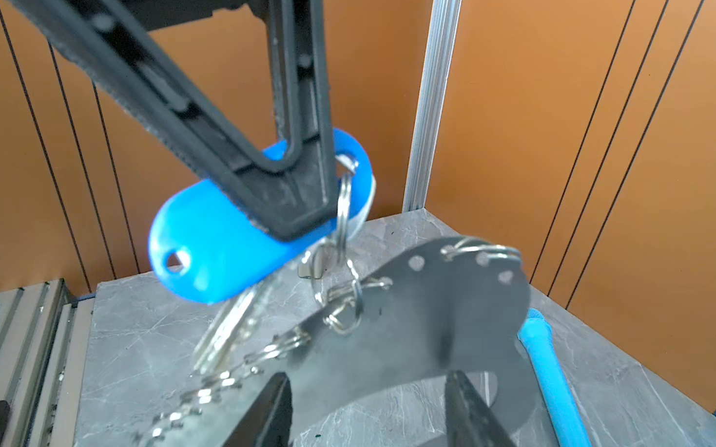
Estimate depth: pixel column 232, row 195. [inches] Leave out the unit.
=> 2.5
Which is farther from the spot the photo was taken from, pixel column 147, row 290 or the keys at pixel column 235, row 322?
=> pixel column 147, row 290
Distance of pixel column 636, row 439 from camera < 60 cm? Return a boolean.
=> True
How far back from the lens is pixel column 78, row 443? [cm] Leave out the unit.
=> 36.4
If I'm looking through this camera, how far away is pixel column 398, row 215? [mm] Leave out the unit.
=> 838
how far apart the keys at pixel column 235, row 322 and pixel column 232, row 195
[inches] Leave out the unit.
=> 1.0
